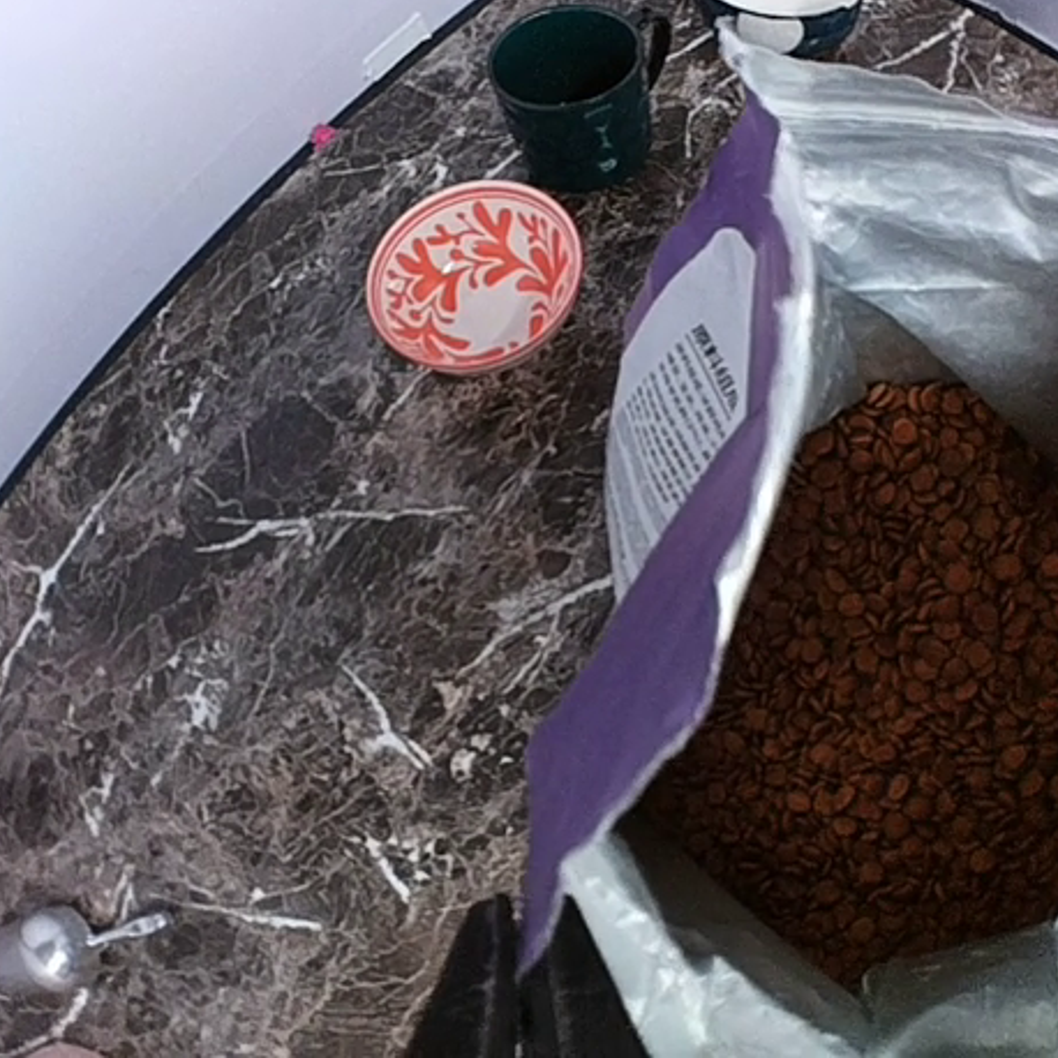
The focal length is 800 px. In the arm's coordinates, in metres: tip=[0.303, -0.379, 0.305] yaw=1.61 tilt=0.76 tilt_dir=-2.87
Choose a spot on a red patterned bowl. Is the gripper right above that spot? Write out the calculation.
Red patterned bowl: at (474, 271)
Going straight down, the gripper lands at: (648, 801)
Offset right in the picture ≈ -0.078 m
Offset up in the picture ≈ 0.287 m
Picture right, in the arm's axes = (cos(yaw), sin(yaw)) = (cos(1.61), sin(1.61)) = (-0.039, 0.999)
Picture up, in the arm's axes = (-sin(yaw), cos(yaw)) = (-0.999, -0.039)
Move = offset right × picture right + offset up × picture up = -0.078 × (-0.039, 0.999) + 0.287 × (-0.999, -0.039) = (-0.284, -0.089) m
Goal = tip + move = (0.303, -0.379) + (-0.284, -0.089) = (0.019, -0.468) m
Length of the move = √((-0.284)² + (-0.089)²) = 0.298 m
Lined up (within 0.02 m)? 0.298 ≥ 0.02, so no
